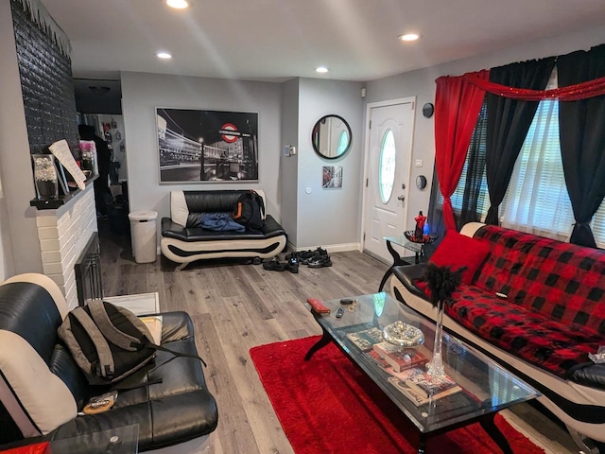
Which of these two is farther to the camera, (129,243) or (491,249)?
(129,243)

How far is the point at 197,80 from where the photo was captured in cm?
505

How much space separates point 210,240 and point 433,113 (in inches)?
117

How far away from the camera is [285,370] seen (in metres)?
2.65

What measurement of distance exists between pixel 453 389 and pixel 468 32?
2.48 meters

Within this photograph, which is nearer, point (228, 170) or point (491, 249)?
point (491, 249)

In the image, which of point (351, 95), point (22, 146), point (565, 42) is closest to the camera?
point (22, 146)

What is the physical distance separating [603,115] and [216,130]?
427cm

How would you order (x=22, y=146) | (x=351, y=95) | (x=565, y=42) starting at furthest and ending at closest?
(x=351, y=95) > (x=565, y=42) > (x=22, y=146)

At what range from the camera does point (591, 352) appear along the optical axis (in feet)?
6.85

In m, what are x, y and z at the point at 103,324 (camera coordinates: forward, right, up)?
(1.86, -0.99, -0.49)

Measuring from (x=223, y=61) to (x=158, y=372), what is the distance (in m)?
3.28

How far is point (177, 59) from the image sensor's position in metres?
3.92

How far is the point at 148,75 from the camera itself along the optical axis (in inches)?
190

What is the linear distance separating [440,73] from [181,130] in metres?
3.31

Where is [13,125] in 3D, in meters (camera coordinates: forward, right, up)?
(2.00, -1.54, 0.54)

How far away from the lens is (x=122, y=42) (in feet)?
10.7

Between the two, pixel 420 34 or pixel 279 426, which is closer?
pixel 279 426

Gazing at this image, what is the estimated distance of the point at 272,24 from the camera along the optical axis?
2.68m

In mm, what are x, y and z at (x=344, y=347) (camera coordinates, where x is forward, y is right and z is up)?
(2275, 255, -730)

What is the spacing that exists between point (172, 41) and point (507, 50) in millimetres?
2850

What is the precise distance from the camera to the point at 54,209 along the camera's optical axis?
2.17 metres

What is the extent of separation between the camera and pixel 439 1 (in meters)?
2.20
